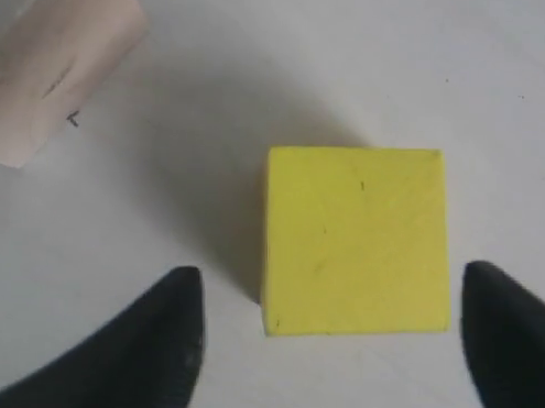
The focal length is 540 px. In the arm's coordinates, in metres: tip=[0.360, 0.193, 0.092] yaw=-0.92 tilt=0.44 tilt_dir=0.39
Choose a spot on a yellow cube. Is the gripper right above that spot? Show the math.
Yellow cube: pixel (356, 262)
Spot straight below the gripper: (308, 270)
Error right in the picture: about 0.016 m
Error up in the picture: about 0.003 m
Picture right, in the arm's axes = (cos(yaw), sin(yaw)) = (cos(-0.92), sin(-0.92)) = (0.606, -0.796)
Picture up, in the arm's axes = (-sin(yaw), cos(yaw)) = (0.796, 0.606)
Move = error right * picture right + error up * picture up = 0.016 * (0.606, -0.796) + 0.003 * (0.796, 0.606) = (0.012, -0.011) m
Target = tip + move = (0.360, 0.193) + (0.012, -0.011) = (0.372, 0.182) m
Length of the move = sqrt(0.012^2 + (-0.011)^2) = 0.016 m
Lined up (within 0.02 m)? 0.016 < 0.02, so yes
